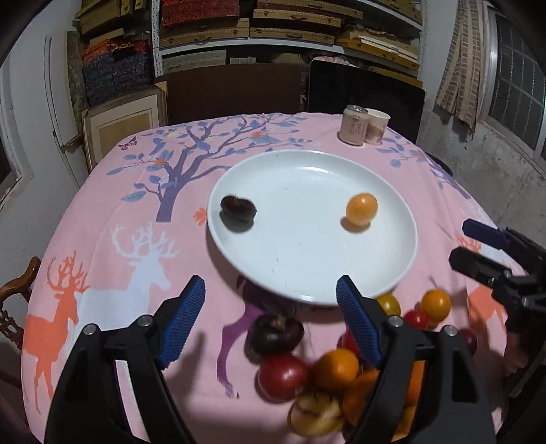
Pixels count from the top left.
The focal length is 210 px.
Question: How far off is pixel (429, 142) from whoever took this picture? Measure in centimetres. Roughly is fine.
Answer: ~127 centimetres

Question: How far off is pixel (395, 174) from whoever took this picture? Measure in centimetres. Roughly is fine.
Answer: ~37 centimetres

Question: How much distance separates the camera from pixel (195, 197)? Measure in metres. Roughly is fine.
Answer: ~0.29 metres

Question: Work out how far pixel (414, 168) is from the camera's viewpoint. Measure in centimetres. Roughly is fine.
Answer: ~39 centimetres

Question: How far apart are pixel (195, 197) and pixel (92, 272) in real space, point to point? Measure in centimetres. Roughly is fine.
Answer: ~18 centimetres

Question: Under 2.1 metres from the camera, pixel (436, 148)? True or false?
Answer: true

